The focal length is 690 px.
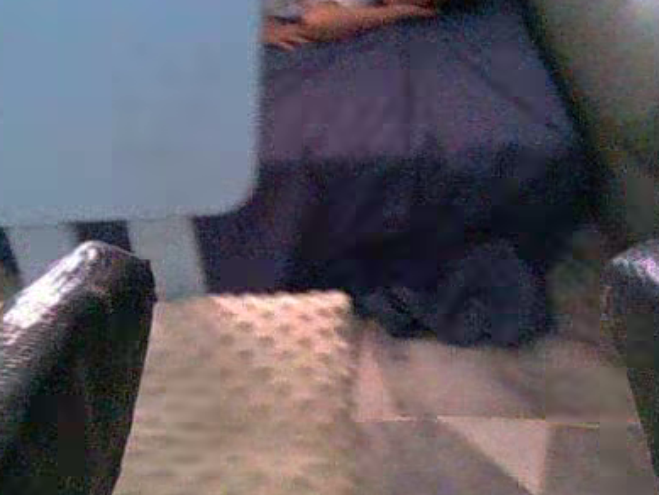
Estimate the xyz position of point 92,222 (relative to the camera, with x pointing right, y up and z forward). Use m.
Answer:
(-0.187, 0.019, 0.540)

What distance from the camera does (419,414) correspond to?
0.872 m

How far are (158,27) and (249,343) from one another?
0.211m

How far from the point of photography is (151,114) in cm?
44.2

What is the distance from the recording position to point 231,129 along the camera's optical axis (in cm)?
44.8

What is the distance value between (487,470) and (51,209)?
23.42 inches

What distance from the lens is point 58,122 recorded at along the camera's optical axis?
1.458ft

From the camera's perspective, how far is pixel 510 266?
0.938 meters

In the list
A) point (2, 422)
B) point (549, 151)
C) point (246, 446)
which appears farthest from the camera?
point (549, 151)

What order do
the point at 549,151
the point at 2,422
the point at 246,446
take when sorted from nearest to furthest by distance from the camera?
the point at 2,422 → the point at 246,446 → the point at 549,151

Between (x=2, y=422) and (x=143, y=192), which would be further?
(x=143, y=192)

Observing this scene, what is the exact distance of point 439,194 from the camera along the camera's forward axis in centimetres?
89.4

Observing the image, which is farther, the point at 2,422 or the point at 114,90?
the point at 114,90

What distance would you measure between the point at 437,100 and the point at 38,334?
35.63 inches

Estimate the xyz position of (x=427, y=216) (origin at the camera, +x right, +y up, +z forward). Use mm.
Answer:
(132, 41, 913)

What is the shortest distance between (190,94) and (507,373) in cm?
62.7

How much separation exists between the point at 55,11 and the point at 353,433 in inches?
12.36

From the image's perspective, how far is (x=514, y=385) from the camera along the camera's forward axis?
0.892 metres

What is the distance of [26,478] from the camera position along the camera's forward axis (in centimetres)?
6.4

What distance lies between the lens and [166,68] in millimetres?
426

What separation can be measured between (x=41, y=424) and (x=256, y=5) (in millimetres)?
378

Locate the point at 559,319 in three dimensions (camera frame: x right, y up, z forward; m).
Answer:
(0.322, -0.101, 0.956)

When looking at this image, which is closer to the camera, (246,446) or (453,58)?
(246,446)
